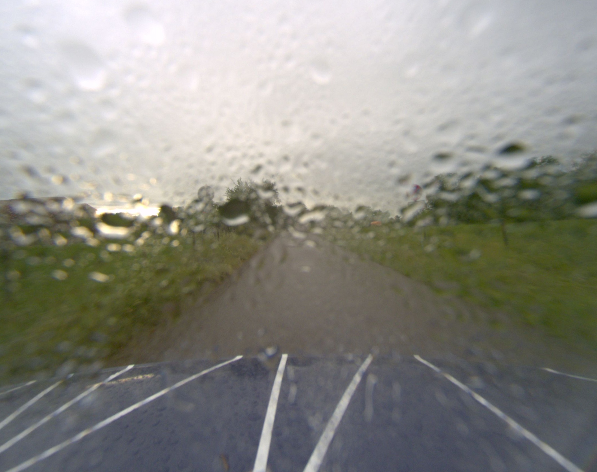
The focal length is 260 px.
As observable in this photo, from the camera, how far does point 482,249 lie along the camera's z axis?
28.3 ft

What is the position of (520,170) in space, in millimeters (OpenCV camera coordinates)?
(61393, -18372, 74265)

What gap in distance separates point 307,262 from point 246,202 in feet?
65.5

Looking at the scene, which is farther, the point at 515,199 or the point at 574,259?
the point at 515,199

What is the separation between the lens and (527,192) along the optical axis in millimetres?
69715

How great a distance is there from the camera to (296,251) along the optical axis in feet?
50.7

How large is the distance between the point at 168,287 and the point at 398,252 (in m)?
8.80

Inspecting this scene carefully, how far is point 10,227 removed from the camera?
3575cm

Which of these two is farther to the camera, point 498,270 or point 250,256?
point 250,256

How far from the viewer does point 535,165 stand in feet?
240

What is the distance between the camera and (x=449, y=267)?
766 centimetres

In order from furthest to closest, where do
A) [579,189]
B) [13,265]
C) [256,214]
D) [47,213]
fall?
1. [579,189]
2. [47,213]
3. [256,214]
4. [13,265]

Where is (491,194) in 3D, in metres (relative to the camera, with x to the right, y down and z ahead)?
(46.96, -10.22, 65.46)

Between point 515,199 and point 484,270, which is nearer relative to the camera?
point 484,270

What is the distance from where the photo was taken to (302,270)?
9.19 meters

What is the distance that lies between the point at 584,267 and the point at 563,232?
8561mm

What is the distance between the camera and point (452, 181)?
266 feet

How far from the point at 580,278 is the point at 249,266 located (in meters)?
9.33

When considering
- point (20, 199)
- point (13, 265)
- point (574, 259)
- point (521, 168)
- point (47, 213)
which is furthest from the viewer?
point (521, 168)

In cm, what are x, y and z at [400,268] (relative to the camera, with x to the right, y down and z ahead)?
(335, 107, 881)

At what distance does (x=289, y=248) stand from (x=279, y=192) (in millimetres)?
20339

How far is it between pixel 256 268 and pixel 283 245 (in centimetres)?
995

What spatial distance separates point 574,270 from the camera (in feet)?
19.2
